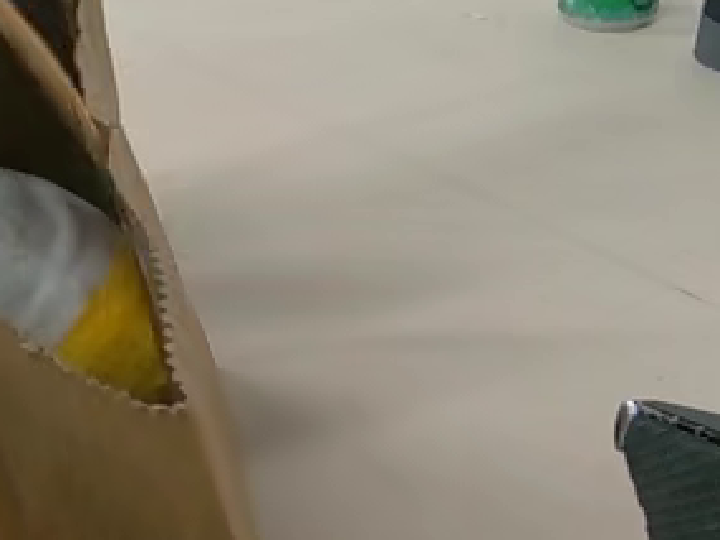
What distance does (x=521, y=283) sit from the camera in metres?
0.36

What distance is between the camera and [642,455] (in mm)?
102

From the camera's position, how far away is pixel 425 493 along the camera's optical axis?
270mm

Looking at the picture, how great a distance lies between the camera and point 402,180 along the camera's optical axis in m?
0.43

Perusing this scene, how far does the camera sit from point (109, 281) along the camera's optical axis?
0.20m

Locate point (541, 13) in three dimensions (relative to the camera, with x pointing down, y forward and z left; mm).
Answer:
(-149, 622, -104)

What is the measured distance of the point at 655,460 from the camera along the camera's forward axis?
100 millimetres

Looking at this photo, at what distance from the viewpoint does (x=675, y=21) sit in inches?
24.03

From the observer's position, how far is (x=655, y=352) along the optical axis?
0.33 m

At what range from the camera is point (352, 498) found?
266 mm
